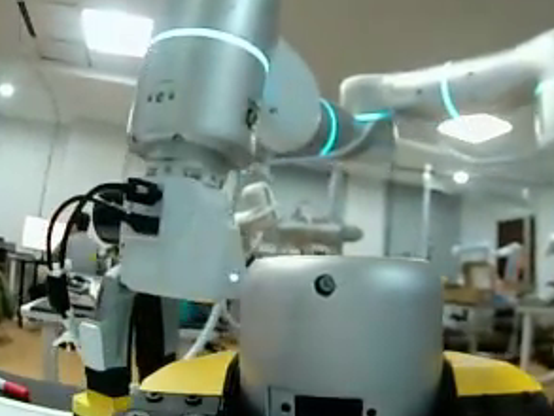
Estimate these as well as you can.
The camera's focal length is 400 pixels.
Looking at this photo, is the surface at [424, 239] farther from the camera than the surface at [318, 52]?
yes
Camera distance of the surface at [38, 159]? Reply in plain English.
Around 14.3 ft.
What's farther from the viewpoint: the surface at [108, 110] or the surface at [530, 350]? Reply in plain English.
the surface at [108, 110]
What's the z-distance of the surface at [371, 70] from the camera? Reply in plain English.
Somewhere near 10.2 ft.
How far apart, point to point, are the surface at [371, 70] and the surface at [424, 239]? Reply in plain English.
Just about 8.2 ft.
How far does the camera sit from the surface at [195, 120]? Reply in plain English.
The surface at [195, 120] sits about 0.8 ft away.
